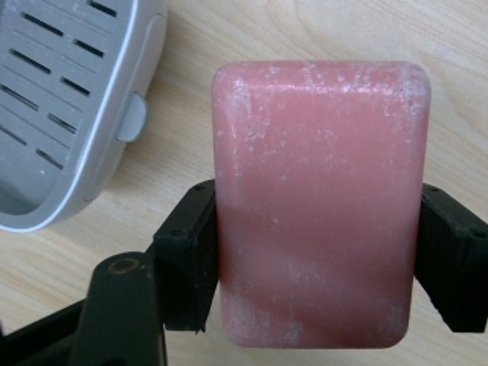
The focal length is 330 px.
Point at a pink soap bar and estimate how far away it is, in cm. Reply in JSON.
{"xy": [319, 122], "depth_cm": 7.3}
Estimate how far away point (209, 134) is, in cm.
17.4
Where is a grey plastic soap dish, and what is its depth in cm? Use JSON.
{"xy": [61, 57], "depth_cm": 13.5}
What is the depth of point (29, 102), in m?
0.14
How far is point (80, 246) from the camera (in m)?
0.19
